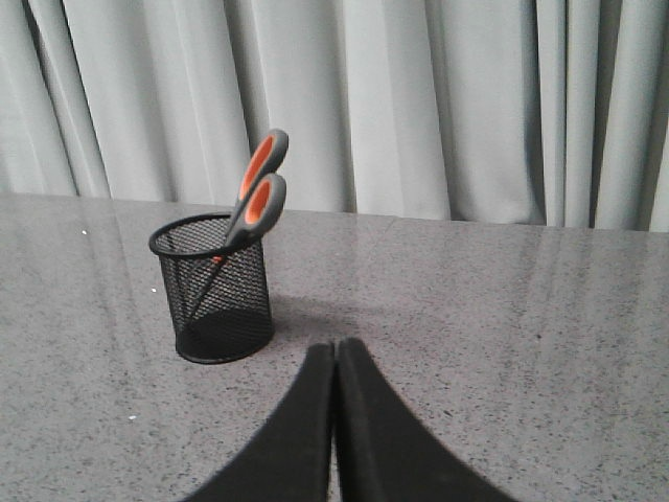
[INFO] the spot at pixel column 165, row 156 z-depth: 0.82 metres
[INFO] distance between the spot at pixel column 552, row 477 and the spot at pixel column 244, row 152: 0.58 metres
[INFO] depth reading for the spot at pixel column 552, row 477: 0.28 metres
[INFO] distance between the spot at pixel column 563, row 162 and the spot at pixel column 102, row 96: 0.65 metres
